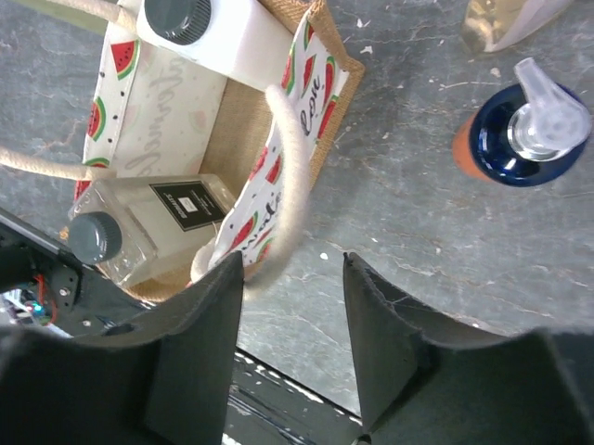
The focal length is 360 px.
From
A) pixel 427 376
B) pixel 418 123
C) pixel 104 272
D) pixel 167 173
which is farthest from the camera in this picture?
pixel 167 173

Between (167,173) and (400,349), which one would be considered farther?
(167,173)

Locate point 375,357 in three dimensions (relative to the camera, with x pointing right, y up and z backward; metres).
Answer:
(0.020, -0.034, -0.091)

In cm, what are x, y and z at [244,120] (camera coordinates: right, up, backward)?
(-5.5, 10.8, -38.0)

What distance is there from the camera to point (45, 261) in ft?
1.650

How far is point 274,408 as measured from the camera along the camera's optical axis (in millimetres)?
426

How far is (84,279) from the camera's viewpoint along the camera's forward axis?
49.5 centimetres

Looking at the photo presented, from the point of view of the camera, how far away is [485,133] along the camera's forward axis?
0.192 metres

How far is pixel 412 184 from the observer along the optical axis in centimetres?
33.8

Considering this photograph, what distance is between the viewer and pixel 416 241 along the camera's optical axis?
345mm

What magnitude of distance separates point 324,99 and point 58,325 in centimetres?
50.1

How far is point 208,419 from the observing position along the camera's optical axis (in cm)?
8.9

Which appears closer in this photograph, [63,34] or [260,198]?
[260,198]

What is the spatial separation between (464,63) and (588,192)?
0.486ft

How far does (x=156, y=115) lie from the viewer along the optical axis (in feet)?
1.030

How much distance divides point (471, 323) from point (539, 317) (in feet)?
0.186

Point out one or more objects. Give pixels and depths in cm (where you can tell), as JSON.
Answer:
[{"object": "cream handle", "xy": [286, 167]}, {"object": "clear bottle", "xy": [158, 218]}, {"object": "white bottle", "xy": [232, 37], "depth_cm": 20.4}, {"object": "pale bottle", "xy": [506, 23], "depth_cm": 22.2}, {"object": "orange bottle", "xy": [506, 148], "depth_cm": 18.0}]

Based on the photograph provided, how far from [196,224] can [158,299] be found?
0.074 metres
